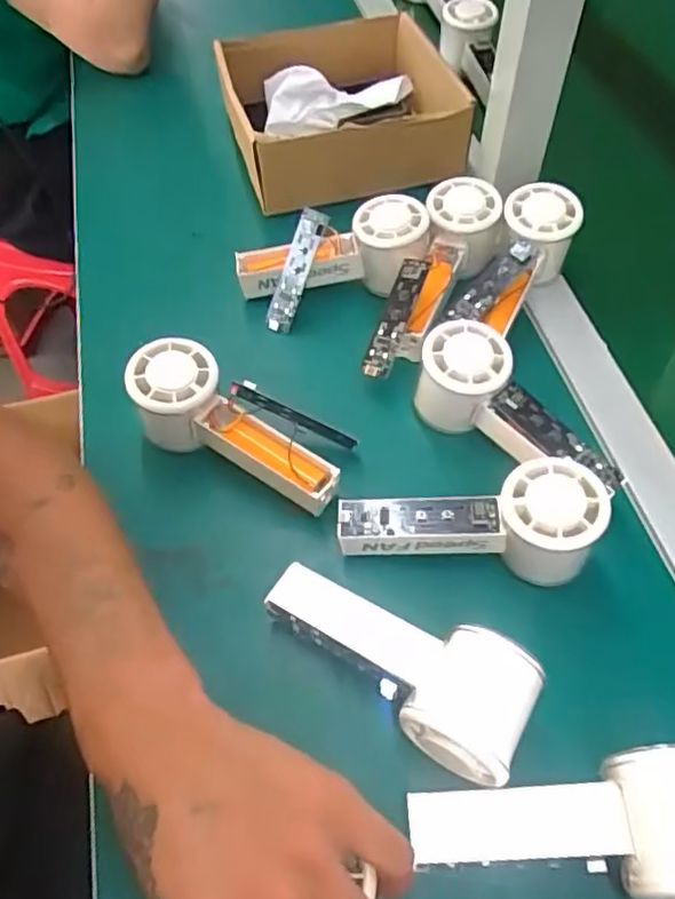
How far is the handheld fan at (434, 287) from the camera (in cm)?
50.2
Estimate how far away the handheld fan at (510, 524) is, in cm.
39.9
